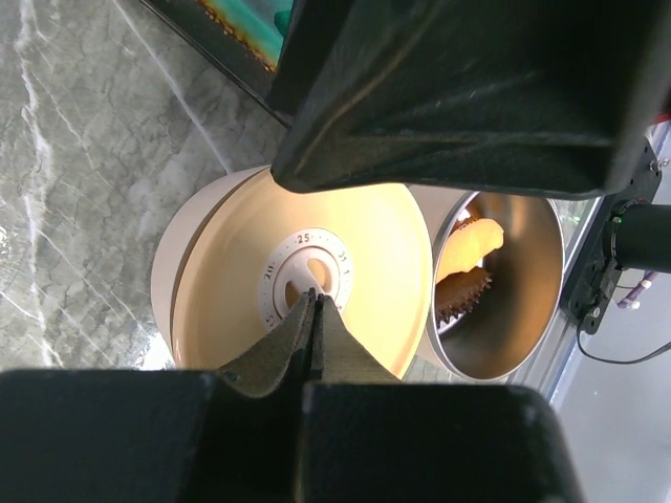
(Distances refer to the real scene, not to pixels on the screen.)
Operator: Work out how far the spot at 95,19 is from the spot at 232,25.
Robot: 5.4 centimeters
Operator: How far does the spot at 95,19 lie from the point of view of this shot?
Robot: 16.4 centimeters
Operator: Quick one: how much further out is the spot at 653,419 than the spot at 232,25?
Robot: 36.6 centimeters
